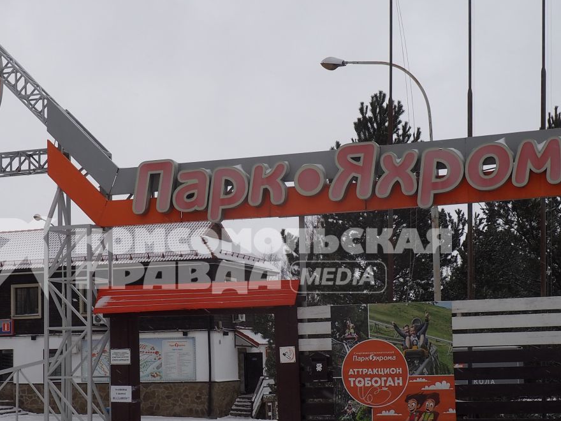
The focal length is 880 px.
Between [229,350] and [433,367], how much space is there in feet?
81.3

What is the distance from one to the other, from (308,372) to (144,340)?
23.9 meters

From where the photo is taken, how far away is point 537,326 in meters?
11.3

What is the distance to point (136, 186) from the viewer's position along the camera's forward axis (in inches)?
549

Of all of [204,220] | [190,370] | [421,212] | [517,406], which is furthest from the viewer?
[190,370]

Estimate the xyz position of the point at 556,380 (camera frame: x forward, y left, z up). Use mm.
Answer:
(11066, -3410, -2113)

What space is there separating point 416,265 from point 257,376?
1402 centimetres

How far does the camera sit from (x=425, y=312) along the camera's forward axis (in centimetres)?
1167

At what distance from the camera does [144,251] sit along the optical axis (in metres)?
35.6

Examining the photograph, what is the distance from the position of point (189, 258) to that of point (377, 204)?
73.8 feet

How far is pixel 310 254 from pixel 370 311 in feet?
55.7

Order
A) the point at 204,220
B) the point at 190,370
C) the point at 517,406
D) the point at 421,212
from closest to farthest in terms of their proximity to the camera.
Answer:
1. the point at 517,406
2. the point at 204,220
3. the point at 421,212
4. the point at 190,370

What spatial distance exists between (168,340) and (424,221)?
39.3ft

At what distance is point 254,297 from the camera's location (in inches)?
473

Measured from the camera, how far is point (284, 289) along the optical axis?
12.2m

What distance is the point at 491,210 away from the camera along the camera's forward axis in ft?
95.8

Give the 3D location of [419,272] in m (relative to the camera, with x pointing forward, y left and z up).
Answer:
(27.82, -4.34, -1.94)

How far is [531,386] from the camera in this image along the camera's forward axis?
1117cm

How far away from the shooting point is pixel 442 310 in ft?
37.9

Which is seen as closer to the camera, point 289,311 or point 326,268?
point 289,311

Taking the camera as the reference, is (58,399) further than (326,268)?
No

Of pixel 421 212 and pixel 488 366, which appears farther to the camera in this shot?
pixel 421 212

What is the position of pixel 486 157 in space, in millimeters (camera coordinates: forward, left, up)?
(12980, -2955, 755)
